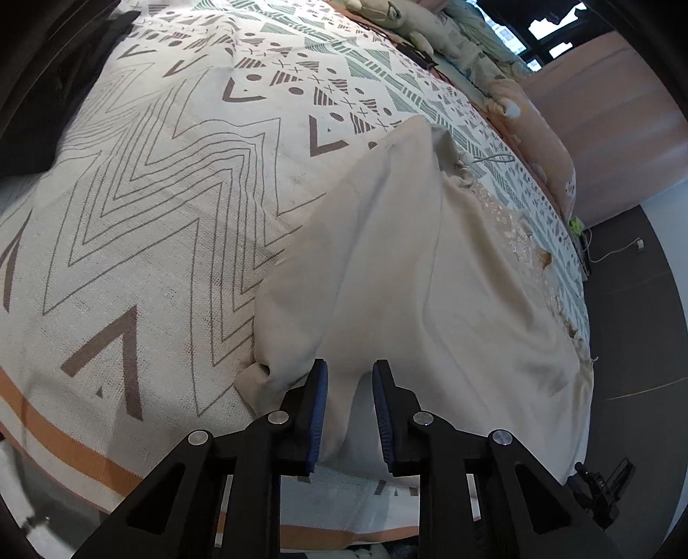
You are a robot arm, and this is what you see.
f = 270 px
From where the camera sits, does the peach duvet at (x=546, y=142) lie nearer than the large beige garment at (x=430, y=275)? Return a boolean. False
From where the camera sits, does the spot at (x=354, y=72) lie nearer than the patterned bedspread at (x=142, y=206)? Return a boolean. False
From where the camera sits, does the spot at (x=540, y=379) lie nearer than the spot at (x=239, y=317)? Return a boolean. False
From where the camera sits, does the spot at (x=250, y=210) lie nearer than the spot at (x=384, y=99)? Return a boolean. True
